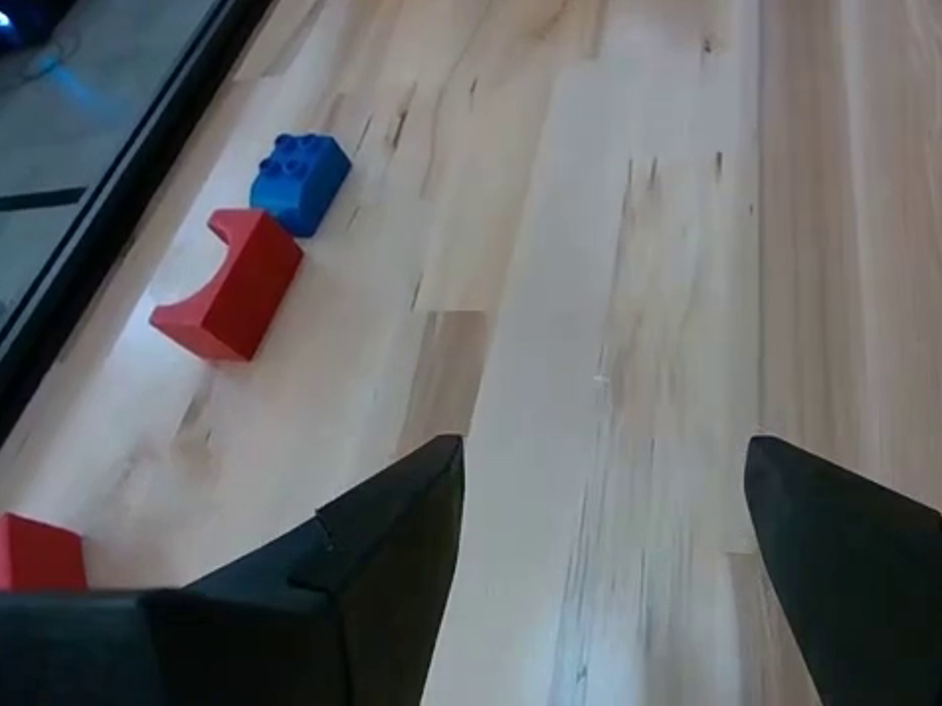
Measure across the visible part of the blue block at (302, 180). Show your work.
Physical size ≈ 3.7 cm
Opposite edges: (264, 159), (333, 198)
Size in pixels = √((333 - 264)² + (198 - 159)²) = 79 px
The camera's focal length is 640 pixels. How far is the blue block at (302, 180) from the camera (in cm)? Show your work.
Distance from the camera = focal length · physical size / size in pixels = 640 · 3.7 / 79 = 30.0 cm
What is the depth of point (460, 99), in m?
0.33
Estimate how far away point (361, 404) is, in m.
0.25
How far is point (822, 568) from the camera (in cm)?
8.2
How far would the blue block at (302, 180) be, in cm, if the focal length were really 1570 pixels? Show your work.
Distance from the camera = focal length · physical size / size in pixels = 1570 · 3.7 / 79 = 73.5 cm
